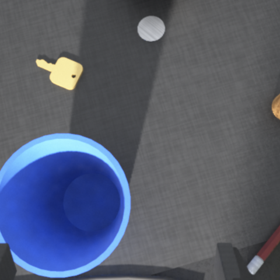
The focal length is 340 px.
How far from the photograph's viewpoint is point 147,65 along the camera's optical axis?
0.304 meters

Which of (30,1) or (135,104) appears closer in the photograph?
(135,104)

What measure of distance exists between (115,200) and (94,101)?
0.089m

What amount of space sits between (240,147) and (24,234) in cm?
18.4

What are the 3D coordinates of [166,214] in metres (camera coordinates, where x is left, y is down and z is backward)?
(-0.022, 0.062, -0.281)

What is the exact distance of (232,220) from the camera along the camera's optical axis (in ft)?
0.913

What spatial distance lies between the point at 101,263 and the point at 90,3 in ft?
0.764

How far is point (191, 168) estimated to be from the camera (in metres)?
0.287

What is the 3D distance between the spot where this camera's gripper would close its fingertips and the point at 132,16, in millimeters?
250

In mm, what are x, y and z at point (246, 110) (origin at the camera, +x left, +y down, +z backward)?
(-92, -25, -294)

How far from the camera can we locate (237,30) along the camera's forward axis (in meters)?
0.307

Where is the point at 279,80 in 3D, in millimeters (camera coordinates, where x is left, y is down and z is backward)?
(-122, -52, -297)

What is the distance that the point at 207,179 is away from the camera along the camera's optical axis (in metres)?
0.285

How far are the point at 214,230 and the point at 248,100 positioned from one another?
11.4 cm

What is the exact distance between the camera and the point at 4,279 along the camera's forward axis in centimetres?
10.9

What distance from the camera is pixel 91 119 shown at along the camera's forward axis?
297 mm

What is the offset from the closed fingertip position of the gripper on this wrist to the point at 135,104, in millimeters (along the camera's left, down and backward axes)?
(-5, -71, -182)

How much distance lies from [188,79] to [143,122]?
0.181ft

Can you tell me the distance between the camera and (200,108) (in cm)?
29.6

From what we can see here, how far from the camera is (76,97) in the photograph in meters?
0.301

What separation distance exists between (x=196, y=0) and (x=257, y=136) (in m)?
0.137
